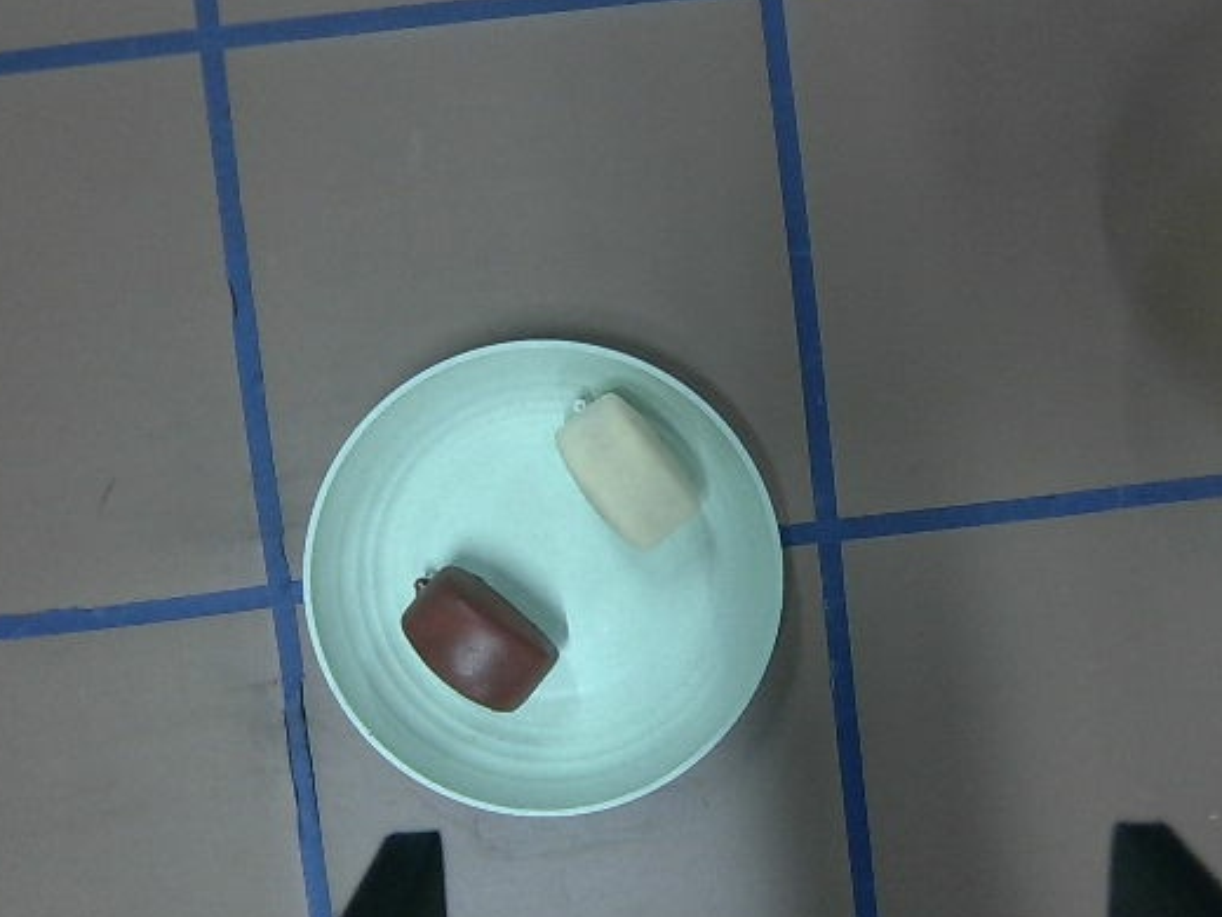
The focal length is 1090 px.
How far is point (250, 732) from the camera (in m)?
0.484
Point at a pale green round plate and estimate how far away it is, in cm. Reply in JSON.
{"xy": [452, 476], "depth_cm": 47.8}
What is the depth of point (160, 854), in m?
0.485
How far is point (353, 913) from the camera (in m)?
0.124
